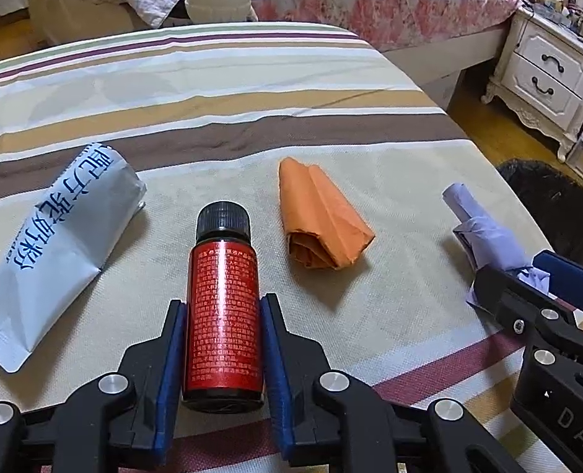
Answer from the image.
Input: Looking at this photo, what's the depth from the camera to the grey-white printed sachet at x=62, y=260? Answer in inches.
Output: About 4.6 inches from the camera.
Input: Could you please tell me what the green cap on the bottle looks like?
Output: The cap is actually black.
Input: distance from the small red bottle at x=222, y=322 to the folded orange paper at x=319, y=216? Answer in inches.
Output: 2.3 inches or so.
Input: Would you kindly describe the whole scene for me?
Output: A red bottle with a dark cap stands between black gripper fingers on a table with a striped surface. Around it are a printed silvery-white packet, a folded orange item and a crumpled pale lavender item. Part of a white piece of furniture with drawers can be seen in the upper right.
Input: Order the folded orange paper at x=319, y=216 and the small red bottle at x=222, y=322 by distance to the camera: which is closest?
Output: The small red bottle sits closer.
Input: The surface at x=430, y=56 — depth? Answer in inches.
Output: Somewhere near 40.4 inches.
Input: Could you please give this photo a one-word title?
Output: Tabletop
